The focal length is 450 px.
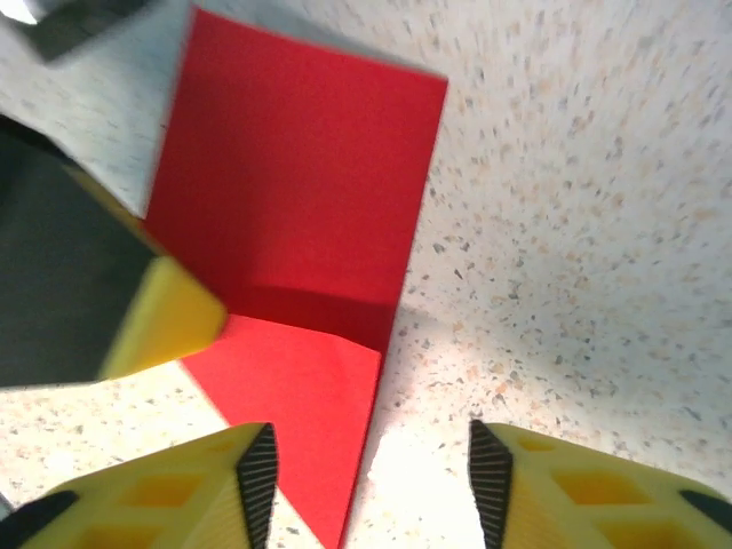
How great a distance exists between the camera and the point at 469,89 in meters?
0.164

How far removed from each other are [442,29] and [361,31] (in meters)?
0.033

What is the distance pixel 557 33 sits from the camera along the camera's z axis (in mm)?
155

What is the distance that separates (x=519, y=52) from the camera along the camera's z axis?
15.9cm

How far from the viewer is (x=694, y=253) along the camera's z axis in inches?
5.52

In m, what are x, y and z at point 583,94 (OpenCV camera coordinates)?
(0.074, -0.063, 0.152)

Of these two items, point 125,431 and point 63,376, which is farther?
point 125,431

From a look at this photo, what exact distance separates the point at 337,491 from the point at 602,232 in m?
0.137

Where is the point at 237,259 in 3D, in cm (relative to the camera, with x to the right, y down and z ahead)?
(-5.5, -0.8, 18.8)

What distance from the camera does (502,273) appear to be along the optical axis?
0.159m

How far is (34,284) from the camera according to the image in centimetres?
10.1

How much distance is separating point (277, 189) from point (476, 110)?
3.28 inches

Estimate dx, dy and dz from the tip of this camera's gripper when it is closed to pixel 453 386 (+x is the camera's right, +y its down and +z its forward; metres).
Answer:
(0.030, 0.005, 0.071)

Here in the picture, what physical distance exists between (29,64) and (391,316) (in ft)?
0.801

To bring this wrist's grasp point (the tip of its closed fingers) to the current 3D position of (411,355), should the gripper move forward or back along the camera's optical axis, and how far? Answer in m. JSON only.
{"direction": "forward", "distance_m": 0.077}

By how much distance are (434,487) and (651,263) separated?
10.9cm

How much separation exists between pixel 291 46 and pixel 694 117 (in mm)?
150

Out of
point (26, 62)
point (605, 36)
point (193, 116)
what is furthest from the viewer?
point (26, 62)

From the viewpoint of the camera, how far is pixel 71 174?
0.333ft

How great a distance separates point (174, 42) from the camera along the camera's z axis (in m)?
0.210

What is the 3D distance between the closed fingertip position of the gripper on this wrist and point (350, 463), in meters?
0.090

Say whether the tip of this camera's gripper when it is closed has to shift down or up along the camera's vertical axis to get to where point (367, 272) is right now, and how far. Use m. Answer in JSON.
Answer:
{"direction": "up", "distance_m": 0.037}

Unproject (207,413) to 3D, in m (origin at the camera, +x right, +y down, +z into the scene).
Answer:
(-0.072, 0.060, 0.200)

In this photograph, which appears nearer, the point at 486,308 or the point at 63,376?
the point at 63,376

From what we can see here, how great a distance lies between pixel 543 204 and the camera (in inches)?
6.11

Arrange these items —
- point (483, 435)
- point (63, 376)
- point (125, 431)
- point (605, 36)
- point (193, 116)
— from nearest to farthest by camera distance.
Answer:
point (483, 435)
point (63, 376)
point (605, 36)
point (193, 116)
point (125, 431)

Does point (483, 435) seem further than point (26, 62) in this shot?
No
